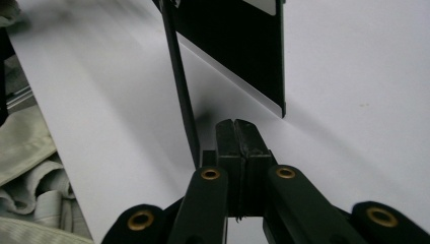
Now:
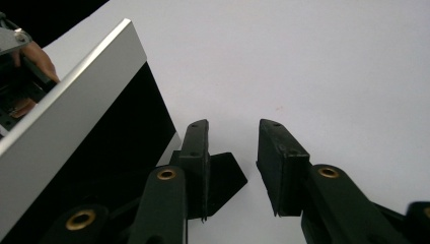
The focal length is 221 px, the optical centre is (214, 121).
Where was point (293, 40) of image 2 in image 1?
[398, 23]
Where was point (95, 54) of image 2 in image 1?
out of view
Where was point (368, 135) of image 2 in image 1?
out of view
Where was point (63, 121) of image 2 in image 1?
moved
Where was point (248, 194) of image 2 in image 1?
hidden
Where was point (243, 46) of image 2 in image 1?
[331, 13]
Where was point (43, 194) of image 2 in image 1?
moved
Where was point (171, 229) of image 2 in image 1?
on the gripper
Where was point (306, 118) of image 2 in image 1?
[396, 129]
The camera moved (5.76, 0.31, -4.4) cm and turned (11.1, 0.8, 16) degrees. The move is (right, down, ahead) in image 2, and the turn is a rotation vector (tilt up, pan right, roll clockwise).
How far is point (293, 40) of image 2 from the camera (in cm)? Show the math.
In image 1: (398, 23)
Lens distortion: small
With the camera's turn undone = (398, 23) rotated by (-11.1, -0.8, -16) degrees = (353, 30)
Parallax in x = 353 - 293 = 60 px
Pixels from centre = 353 - 214 = 139 px
Depth = (focal length * move right - pixels from centre * move ahead) / parallax = (221 * 5.76 - 139 * (-4.4)) / 60 = (1272.96 - (-611.6)) / 60 = 1884.56 / 60 = 31.4 cm
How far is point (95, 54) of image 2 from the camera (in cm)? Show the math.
In image 1: out of view, so can't triangulate
Depth ≈ 11.3 cm
